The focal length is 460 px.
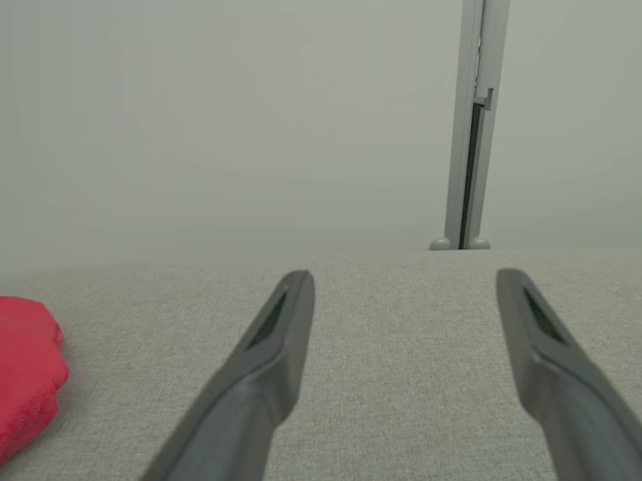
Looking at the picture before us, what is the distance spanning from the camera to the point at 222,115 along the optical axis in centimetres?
73.4

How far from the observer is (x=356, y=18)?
2.185ft

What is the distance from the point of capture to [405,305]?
369mm

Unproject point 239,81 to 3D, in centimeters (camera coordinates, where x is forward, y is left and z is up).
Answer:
(71.3, 11.5, 23.4)

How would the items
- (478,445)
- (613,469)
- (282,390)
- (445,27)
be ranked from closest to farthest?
(613,469)
(282,390)
(478,445)
(445,27)

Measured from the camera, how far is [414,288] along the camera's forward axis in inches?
15.68

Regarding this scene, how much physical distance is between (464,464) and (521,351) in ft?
0.585

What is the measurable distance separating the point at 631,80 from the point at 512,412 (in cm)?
67.5

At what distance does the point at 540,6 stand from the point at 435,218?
36.9cm

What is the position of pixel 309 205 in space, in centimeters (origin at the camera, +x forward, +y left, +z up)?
(78.7, 1.6, 5.9)

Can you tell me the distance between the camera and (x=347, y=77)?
70.0cm

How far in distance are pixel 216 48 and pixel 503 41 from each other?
422mm

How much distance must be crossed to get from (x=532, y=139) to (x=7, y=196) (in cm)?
84.0

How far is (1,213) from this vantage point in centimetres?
81.8

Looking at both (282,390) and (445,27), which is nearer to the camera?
(282,390)

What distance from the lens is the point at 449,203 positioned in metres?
0.777

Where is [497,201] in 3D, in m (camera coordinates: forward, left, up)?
(0.770, -0.310, 0.071)

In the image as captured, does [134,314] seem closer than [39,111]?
Yes

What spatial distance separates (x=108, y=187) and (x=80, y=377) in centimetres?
53.0

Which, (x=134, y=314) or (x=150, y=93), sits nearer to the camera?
(x=134, y=314)

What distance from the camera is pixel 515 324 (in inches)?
3.36

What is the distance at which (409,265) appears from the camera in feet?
1.486

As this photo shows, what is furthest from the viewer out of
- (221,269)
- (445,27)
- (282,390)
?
(445,27)
